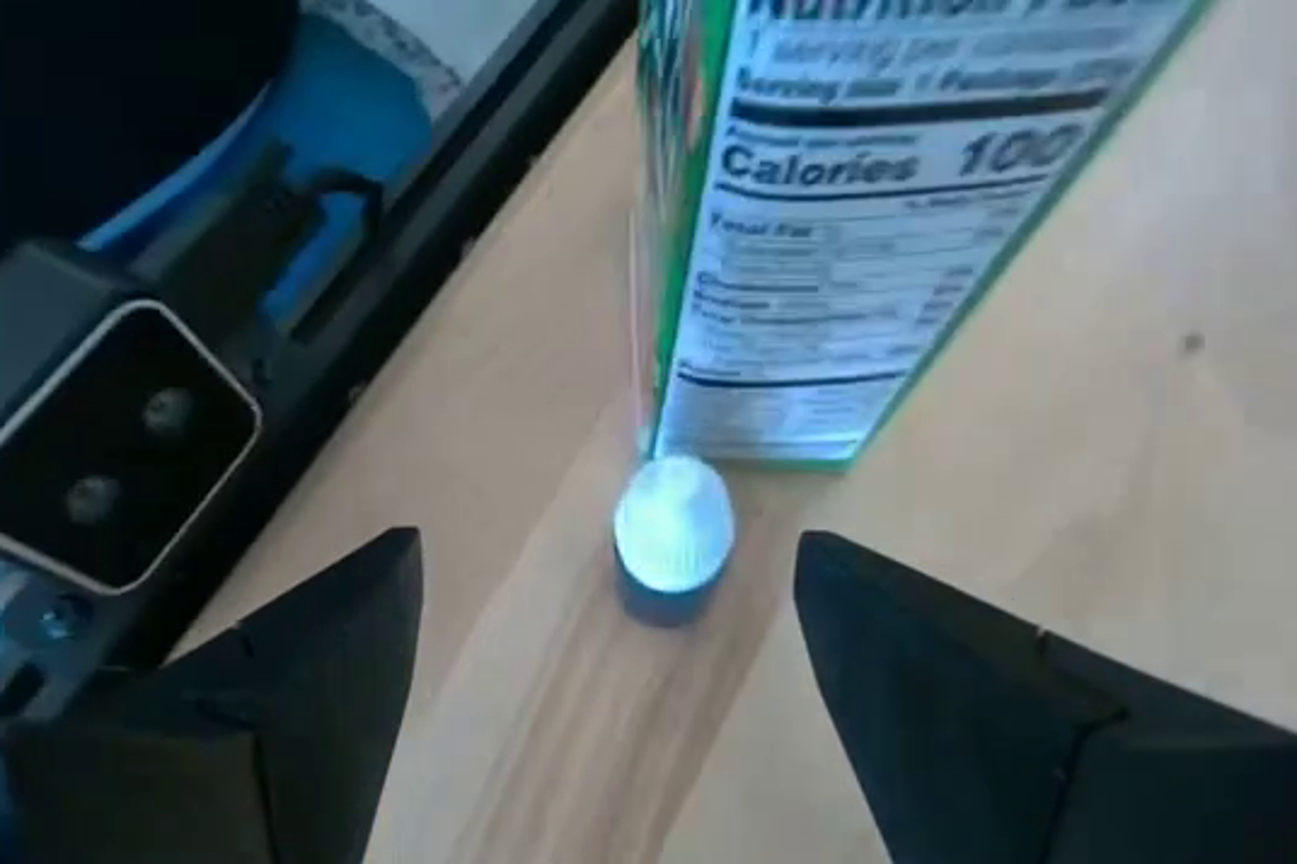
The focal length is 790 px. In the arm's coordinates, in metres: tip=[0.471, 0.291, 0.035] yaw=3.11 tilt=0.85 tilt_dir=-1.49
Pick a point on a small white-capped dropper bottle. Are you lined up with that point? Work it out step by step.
Small white-capped dropper bottle: pixel (673, 526)
Spot straight below the gripper: (625, 633)
Gap right in the image ≈ 0.009 m
Gap up in the image ≈ 0.007 m
Image right, in the arm's axes = (cos(yaw), sin(yaw)) = (cos(3.11), sin(3.11)) = (-1.000, 0.032)
Image up, in the arm's axes = (-sin(yaw), cos(yaw)) = (-0.032, -1.000)
Move = gap right × image right + gap up × image up = 0.009 × (-1.000, 0.032) + 0.007 × (-0.032, -1.000) = (-0.009, -0.007) m
Goal = tip + move = (0.471, 0.291) + (-0.009, -0.007) = (0.462, 0.284) m
Distance to move = √((-0.009)² + (-0.007)²) = 0.011 m
Lined up (within 0.02 m)? 0.011 < 0.02, so yes
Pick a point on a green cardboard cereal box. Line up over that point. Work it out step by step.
Green cardboard cereal box: pixel (874, 219)
Spot straight below the gripper: (625, 633)
Gap right in the image ≈ 0.031 m
Gap up in the image ≈ 0.027 m
Image right, in the arm's axes = (cos(yaw), sin(yaw)) = (cos(3.11), sin(3.11)) = (-1.000, 0.032)
Image up, in the arm's axes = (-sin(yaw), cos(yaw)) = (-0.032, -1.000)
Move = gap right × image right + gap up × image up = 0.031 × (-1.000, 0.032) + 0.027 × (-0.032, -1.000) = (-0.032, -0.026) m
Goal = tip + move = (0.471, 0.291) + (-0.032, -0.026) = (0.439, 0.265) m
Distance to move = √((-0.032)² + (-0.026)²) = 0.041 m
Lined up before the move (within 0.02 m)? 0.041 ≥ 0.02, so no
